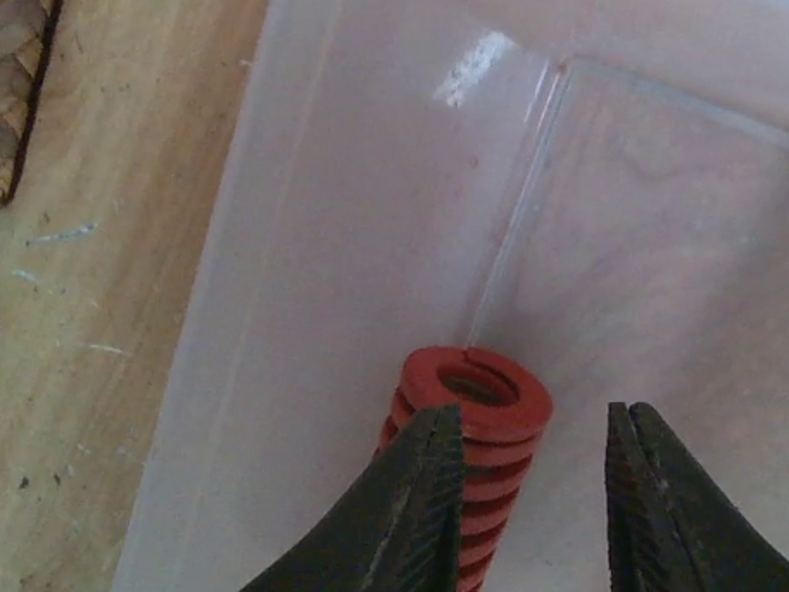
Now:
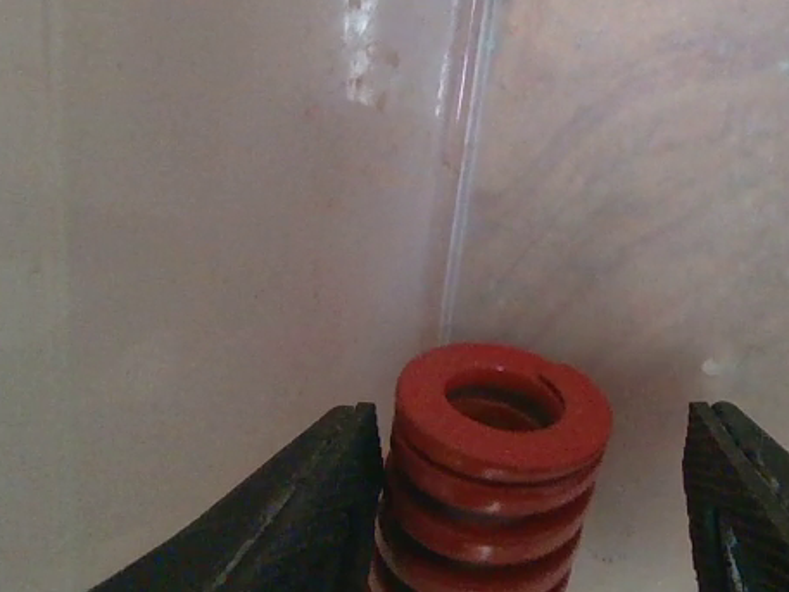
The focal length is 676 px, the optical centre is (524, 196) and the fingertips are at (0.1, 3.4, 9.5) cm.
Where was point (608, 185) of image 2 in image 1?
[603, 299]
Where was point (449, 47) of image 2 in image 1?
[513, 157]
